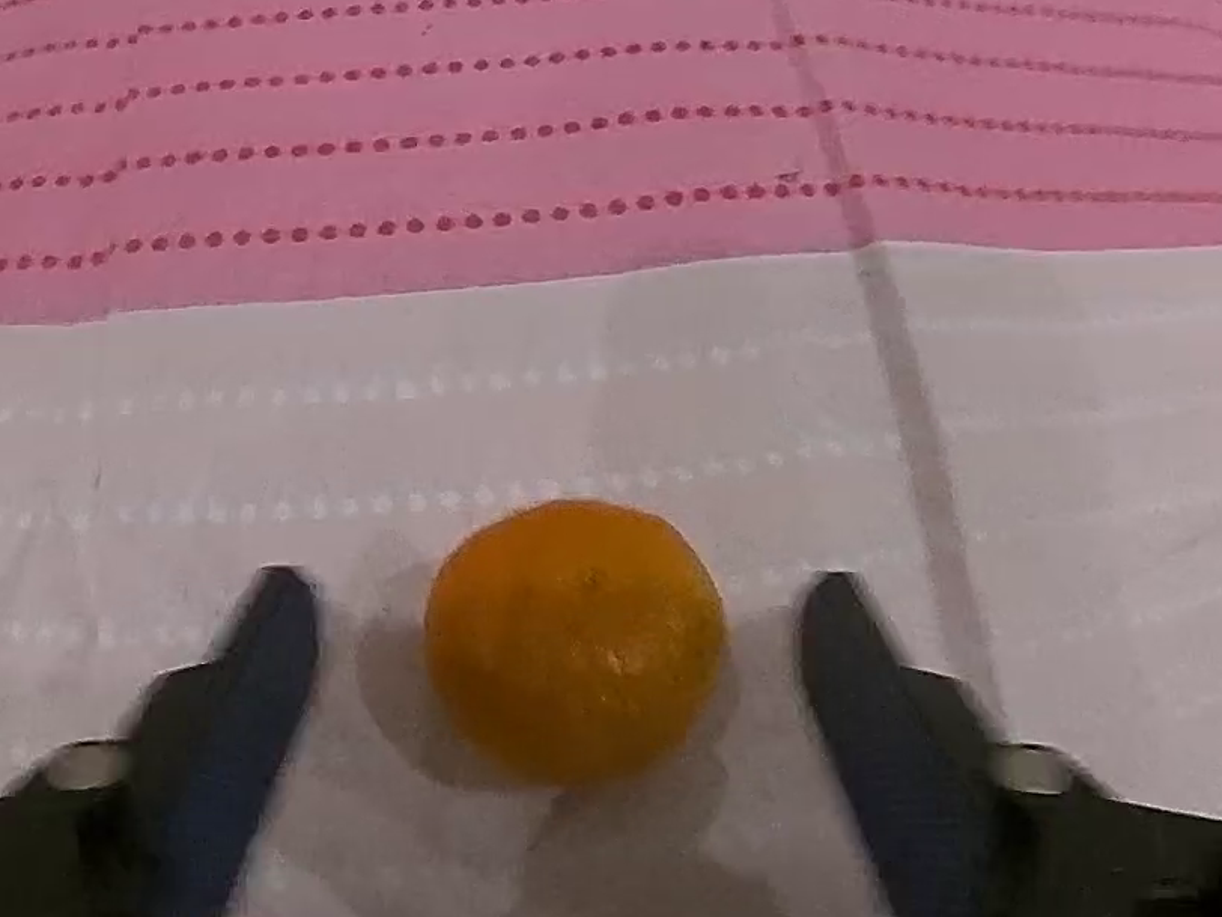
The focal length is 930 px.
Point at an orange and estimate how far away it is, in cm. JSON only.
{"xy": [571, 622], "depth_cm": 10.6}
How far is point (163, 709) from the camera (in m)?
0.09
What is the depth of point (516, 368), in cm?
15.4
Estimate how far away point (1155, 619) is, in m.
0.14
